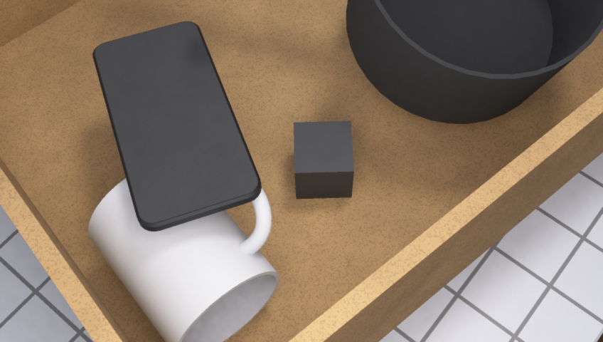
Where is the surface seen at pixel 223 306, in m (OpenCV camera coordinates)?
(-0.054, 0.093, 0.505)

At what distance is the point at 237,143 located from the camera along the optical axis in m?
0.46

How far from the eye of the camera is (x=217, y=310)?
50.4cm

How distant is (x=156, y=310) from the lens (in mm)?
444

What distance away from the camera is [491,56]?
0.56m

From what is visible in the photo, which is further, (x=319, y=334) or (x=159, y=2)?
(x=159, y=2)

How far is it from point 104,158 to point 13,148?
73 mm

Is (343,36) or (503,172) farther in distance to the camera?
(343,36)

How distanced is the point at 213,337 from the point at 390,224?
0.492 feet

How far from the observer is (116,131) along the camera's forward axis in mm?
463

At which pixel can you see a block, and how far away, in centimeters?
[323, 159], 51.4 centimeters

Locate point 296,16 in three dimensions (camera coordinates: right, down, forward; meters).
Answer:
(-0.004, -0.133, 0.628)

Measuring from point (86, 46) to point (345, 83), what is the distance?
0.22 meters

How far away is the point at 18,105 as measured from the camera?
59.1 cm

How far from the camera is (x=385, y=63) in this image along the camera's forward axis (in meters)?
0.50

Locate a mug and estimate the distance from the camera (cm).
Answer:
(188, 268), 43.7 cm

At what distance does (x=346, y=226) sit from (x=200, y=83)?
14.9 cm

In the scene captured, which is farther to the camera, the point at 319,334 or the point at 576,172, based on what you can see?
the point at 576,172

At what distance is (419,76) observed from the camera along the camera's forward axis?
48.5 cm
